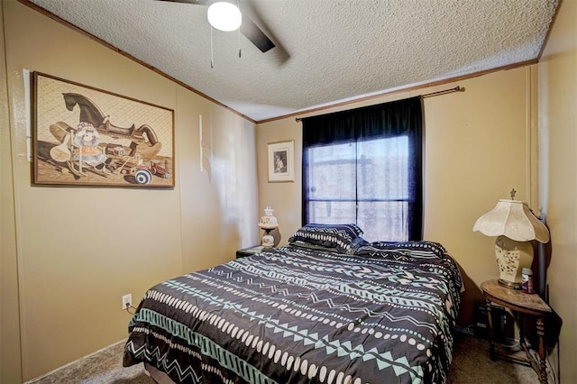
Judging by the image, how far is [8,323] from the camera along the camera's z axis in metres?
1.62

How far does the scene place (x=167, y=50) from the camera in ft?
7.25

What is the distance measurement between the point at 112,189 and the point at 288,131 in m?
2.28

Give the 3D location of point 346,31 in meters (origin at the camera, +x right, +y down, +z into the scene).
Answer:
(0.44, -1.23, 1.84)

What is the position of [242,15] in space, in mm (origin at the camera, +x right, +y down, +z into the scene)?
(-269, -1022, 1399)

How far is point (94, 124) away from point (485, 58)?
3409mm

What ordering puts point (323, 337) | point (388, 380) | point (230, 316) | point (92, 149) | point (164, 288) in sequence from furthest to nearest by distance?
1. point (92, 149)
2. point (164, 288)
3. point (230, 316)
4. point (323, 337)
5. point (388, 380)

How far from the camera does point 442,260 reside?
6.89ft

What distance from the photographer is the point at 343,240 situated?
262 cm

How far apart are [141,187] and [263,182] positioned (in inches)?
70.0

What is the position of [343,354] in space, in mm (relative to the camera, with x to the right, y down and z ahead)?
(220, 646, 958)

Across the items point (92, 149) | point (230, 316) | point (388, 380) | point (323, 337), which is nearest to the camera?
point (388, 380)

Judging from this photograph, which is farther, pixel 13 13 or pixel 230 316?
pixel 13 13

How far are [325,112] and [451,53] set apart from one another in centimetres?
150

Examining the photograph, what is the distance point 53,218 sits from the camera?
73.2 inches

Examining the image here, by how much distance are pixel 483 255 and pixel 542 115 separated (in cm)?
129

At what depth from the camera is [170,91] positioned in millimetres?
2658

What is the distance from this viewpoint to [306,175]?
3.33 metres

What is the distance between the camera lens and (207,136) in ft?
10.0

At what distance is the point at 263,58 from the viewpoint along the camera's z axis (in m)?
2.21

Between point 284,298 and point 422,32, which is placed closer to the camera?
point 284,298

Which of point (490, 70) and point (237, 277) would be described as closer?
point (237, 277)

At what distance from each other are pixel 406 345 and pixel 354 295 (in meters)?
0.54
